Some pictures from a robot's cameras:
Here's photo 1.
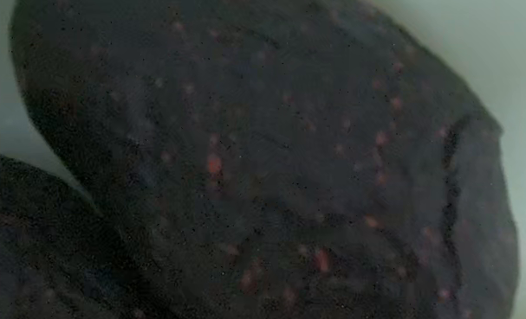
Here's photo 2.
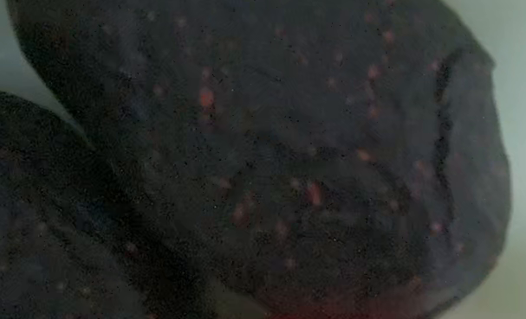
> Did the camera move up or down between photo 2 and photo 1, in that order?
Up.
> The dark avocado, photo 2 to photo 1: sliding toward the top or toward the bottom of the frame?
Toward the bottom.
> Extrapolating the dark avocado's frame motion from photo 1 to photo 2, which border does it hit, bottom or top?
Top.
